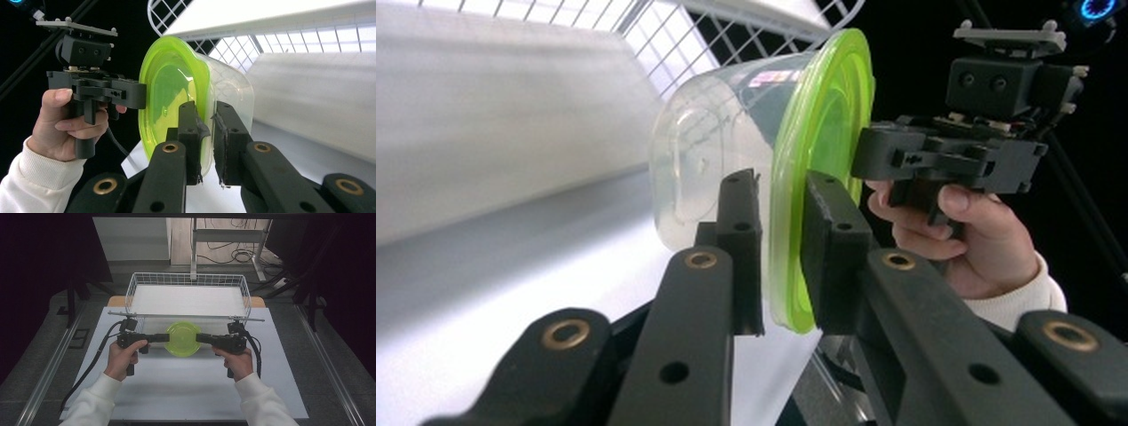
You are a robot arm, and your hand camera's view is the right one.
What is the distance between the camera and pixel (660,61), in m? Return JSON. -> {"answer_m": 0.477}
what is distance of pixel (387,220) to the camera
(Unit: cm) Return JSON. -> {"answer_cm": 20.8}
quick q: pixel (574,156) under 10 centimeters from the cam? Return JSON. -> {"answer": false}
